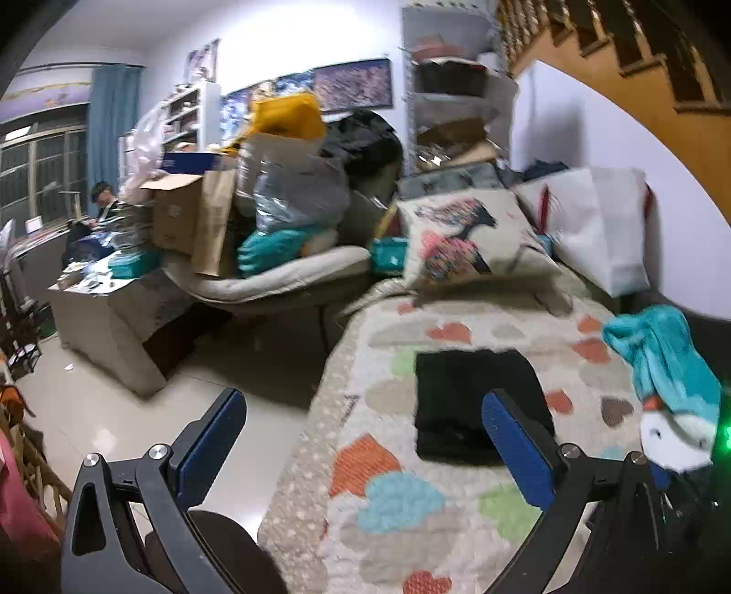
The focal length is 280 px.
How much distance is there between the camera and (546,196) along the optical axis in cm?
61.7

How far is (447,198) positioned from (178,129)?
3.10 m

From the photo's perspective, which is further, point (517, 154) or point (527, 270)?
point (517, 154)

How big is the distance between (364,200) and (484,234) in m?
0.56

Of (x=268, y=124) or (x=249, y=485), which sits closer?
(x=249, y=485)

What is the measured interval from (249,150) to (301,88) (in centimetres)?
188.1

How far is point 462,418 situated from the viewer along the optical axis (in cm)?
29.9

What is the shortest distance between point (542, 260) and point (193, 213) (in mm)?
1010

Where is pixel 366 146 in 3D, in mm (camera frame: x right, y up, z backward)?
(10, 653, -1011)

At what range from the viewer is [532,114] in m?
1.19

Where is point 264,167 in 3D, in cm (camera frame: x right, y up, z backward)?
(-30.3, 42.2, -73.8)

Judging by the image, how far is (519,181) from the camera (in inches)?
28.36

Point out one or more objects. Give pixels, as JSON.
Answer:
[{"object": "floor", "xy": [92, 411]}]

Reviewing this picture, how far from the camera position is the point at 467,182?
853 millimetres

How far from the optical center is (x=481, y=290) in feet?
2.11

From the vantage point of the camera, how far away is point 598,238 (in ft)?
1.67

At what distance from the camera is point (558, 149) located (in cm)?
100.7

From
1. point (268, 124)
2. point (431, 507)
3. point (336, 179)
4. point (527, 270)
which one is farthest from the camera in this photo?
point (336, 179)
